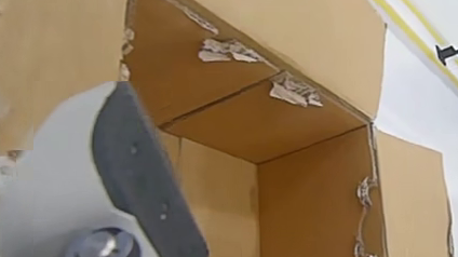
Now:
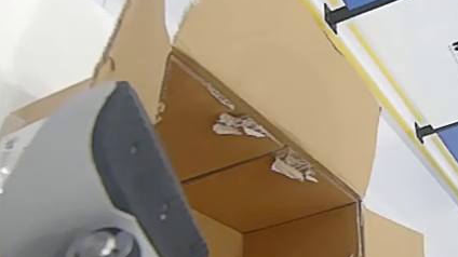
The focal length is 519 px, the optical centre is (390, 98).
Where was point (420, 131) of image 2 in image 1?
[442, 53]
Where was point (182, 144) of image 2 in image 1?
[166, 74]
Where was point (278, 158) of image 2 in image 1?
[276, 83]
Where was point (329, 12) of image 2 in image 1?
out of view
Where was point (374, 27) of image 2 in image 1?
out of view
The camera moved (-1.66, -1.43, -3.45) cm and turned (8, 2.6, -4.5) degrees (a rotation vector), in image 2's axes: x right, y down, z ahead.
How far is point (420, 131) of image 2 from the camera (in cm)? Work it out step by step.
In image 1: (442, 53)
Lens distortion: small
Corrected for the turn = (442, 53) rotated by (-8, -2.6, 4.5) degrees = (419, 129)
Parallax in y = 129 - 131 = -2 px, too small to triangulate
Estimated depth ~ 388.0 cm
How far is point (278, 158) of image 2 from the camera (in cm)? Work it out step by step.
In image 1: (276, 83)
Lens distortion: small
Corrected for the turn = (276, 83) rotated by (-8, -2.6, 4.5) degrees = (249, 146)
Parallax in x = 249 - 278 = -29 px
Pixels from centre = 249 - 390 = -141 px
Depth = (focal length * move right - pixels from centre * move ahead) / parallax = (519 * (-1.66) - (-141) * (-3.45)) / (-29) = (-861.54 - 486.45) / (-29) = -1347.99 / (-29) = 46.5 cm
